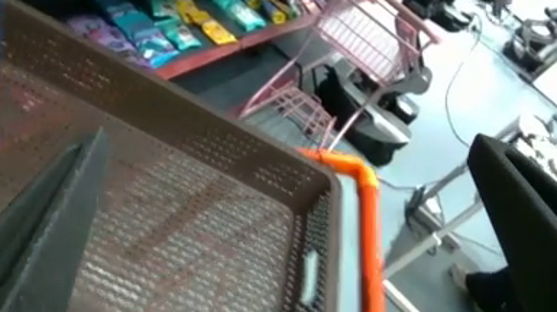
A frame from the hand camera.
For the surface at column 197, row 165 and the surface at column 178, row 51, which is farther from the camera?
the surface at column 178, row 51

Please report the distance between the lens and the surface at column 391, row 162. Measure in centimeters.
255.7 centimetres

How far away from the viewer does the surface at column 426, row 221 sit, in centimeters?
233.8 centimetres

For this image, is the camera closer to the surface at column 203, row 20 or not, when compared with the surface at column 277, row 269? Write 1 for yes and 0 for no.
0

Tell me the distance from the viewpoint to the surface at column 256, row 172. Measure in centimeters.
67.4 centimetres

